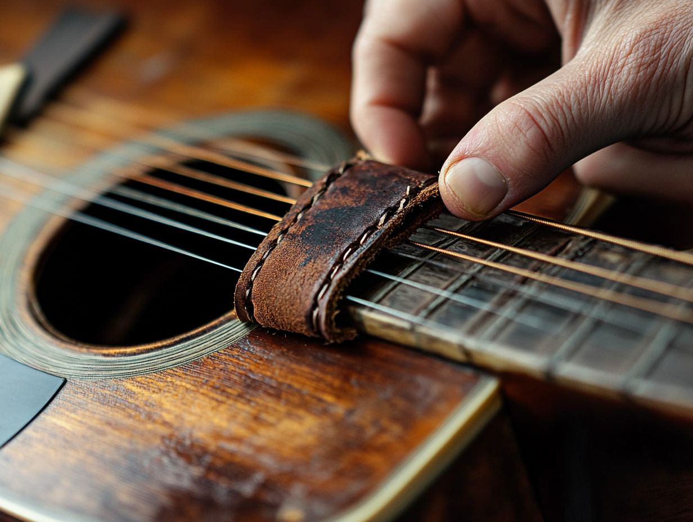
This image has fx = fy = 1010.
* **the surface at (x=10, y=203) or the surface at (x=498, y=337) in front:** The surface at (x=498, y=337).
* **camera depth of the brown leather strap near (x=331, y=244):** 33 centimeters.
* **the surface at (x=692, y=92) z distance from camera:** 34 centimeters.
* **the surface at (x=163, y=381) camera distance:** 34 centimeters.
